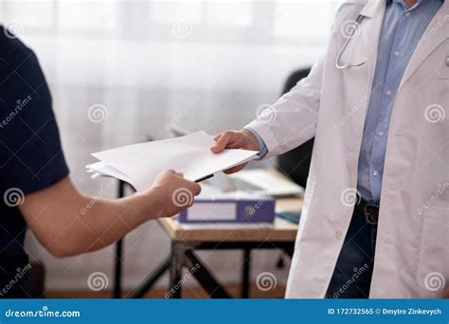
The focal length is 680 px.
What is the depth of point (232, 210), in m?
2.209
